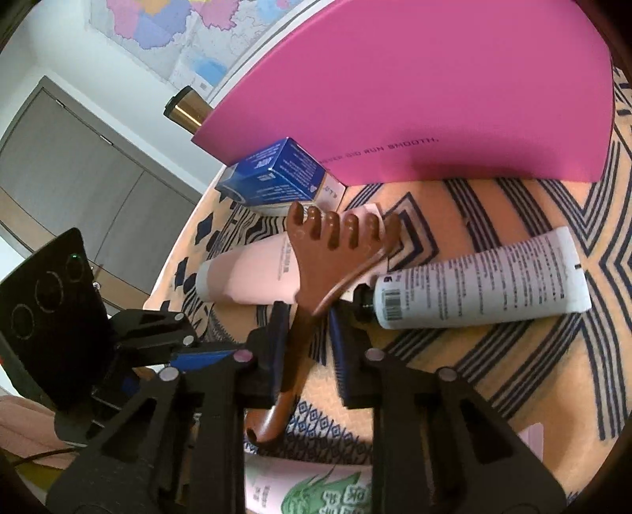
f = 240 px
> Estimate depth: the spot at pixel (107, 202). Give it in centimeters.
101.8 cm
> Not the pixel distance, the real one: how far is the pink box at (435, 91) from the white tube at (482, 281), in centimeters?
7.4 cm
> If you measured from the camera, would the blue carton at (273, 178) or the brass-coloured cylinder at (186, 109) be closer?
The blue carton
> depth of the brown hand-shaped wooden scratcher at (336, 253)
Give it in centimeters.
11.4 cm
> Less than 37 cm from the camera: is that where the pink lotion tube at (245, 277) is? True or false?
True
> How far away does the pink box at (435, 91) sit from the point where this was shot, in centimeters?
7.2 cm
